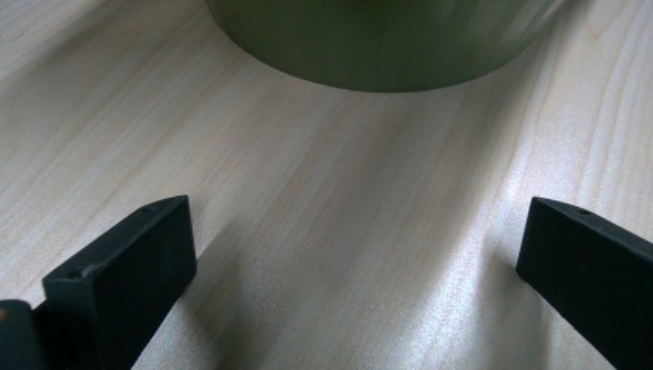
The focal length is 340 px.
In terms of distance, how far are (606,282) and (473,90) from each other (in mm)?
86

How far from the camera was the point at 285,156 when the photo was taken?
0.116m

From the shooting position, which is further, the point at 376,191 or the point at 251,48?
the point at 251,48

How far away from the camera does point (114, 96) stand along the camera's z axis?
0.127 metres

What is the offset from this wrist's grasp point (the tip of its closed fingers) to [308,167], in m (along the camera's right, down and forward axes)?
(-0.016, -0.014, 0.001)

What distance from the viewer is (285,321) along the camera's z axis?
0.092 m

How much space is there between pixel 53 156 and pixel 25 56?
0.056m

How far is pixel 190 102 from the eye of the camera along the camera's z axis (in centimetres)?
12.6

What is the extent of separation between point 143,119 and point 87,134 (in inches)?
0.79

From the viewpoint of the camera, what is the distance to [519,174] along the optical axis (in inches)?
4.45

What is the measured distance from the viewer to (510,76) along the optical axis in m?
0.133

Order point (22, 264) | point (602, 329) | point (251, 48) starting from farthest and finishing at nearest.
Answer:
point (251, 48) → point (22, 264) → point (602, 329)

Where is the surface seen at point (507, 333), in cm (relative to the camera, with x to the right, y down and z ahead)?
(5.0, 4.1, 9.1)

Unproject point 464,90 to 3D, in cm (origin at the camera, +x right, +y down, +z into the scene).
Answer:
(5.4, -3.7, 13.0)

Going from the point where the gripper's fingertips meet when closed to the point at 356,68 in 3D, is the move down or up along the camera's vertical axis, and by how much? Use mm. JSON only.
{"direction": "up", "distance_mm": 49}

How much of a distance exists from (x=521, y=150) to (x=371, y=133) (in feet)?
0.174

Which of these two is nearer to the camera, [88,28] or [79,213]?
[79,213]

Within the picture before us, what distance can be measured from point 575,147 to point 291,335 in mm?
115

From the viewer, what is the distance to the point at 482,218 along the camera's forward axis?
10.6cm

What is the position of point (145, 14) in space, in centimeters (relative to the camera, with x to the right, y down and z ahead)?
(-8.1, -7.6, 14.8)

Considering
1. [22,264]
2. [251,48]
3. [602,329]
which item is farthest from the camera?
[251,48]

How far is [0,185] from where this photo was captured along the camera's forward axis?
110mm

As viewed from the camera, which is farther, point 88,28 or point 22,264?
point 88,28

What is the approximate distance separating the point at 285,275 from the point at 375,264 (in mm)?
27

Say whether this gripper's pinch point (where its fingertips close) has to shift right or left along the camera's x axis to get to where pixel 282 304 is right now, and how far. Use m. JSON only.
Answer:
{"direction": "left", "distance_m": 0.022}

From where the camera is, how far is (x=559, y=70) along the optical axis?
0.135 meters

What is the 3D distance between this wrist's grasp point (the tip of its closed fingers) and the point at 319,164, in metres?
0.019
